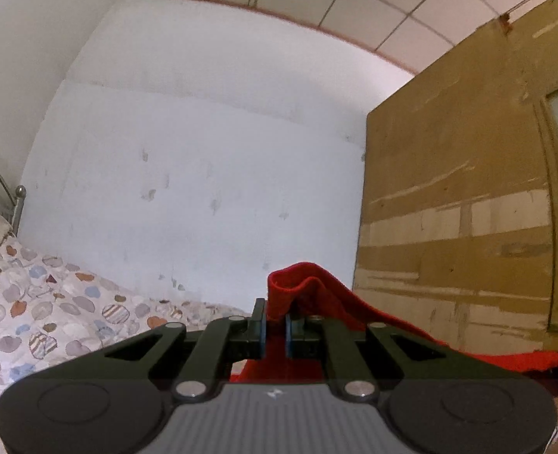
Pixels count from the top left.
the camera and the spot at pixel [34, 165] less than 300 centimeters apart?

yep

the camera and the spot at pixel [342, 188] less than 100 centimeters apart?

nope

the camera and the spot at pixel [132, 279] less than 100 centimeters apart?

nope

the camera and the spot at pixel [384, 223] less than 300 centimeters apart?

yep

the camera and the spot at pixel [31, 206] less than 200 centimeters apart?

yep

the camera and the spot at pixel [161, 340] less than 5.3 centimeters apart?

nope

